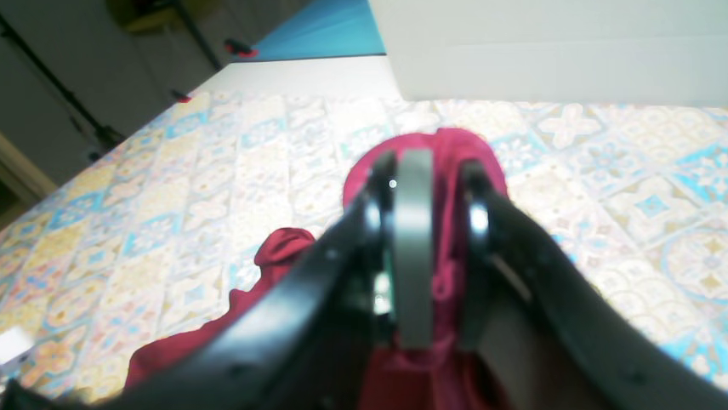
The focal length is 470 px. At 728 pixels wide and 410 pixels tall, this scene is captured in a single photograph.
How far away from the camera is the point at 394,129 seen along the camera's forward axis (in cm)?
73.9

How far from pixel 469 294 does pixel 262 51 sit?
120.9 centimetres

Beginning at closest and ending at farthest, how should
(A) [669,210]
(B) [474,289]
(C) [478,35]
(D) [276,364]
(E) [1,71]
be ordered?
(D) [276,364]
(B) [474,289]
(A) [669,210]
(C) [478,35]
(E) [1,71]

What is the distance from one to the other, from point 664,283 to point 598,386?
0.426 m

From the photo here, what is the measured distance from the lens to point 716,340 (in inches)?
13.47

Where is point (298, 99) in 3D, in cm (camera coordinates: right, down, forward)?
(-12.2, -20.4, 93.0)

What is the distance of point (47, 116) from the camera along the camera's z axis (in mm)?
2326

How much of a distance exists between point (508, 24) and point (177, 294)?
55.4cm

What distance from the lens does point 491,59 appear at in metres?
0.646

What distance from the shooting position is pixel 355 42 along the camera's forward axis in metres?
1.054

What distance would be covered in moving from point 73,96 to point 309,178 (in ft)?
7.072

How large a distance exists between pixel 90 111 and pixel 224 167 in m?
1.964

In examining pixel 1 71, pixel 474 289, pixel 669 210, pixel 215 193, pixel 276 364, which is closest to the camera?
pixel 276 364

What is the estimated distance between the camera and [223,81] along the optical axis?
3.727 ft

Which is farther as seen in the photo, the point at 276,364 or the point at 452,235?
the point at 452,235

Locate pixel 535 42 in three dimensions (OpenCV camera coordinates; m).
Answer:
(0.228, -0.217, 0.591)

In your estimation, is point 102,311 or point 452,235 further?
point 102,311

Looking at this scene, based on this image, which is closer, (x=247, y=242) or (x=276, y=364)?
(x=276, y=364)

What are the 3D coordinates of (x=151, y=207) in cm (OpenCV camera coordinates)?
(-34.0, 0.5, 81.8)

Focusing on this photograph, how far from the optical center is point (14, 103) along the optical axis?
2248 mm

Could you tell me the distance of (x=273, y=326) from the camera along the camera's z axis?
0.222 feet

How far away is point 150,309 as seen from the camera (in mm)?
633

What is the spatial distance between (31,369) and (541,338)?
727 millimetres
